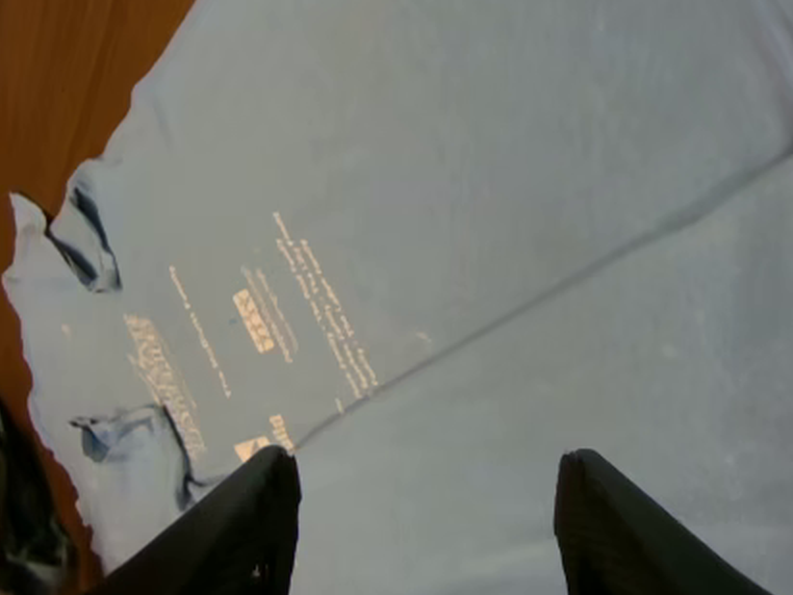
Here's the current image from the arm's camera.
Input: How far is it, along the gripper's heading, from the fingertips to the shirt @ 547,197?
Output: 16.8 cm
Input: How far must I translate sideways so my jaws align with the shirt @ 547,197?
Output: right by 4.8 cm
